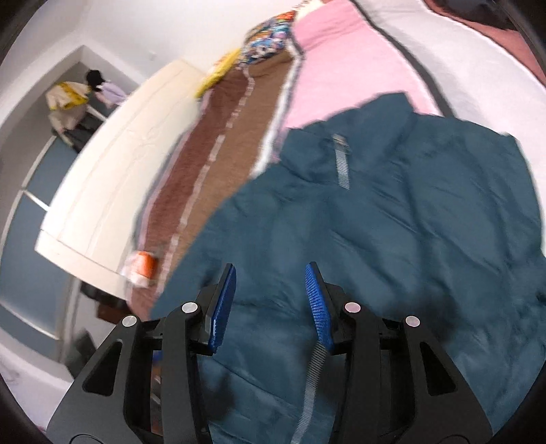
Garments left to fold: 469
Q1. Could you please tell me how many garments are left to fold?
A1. 469 garments

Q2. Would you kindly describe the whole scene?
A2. A dark navy garment with zips is spread out over a pink, white and brown surface, and two black gripper fingers reach in from the bottom. On the left is a curved-looking white structure with a small orange object near its edge. Some cloth items are piled in the upper left, and the view is bent by a wide-angle lens.

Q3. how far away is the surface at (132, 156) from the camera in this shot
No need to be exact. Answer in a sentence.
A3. The distance from the camera to the surface at (132, 156) comes out to 98 centimetres.

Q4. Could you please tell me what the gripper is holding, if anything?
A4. Nothing appears to be held

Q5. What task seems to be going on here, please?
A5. The gripper seems to be handling a dark garment laid out flat, perhaps to arrange or fold it.

